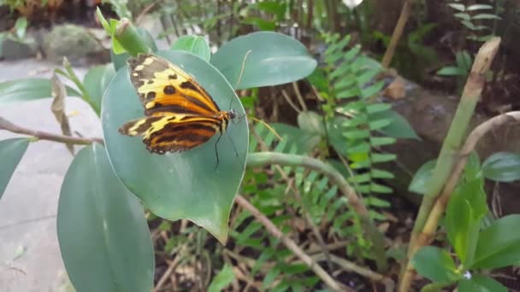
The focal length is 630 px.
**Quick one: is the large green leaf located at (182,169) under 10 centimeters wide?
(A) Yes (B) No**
A

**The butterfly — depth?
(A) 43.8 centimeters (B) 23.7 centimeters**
B

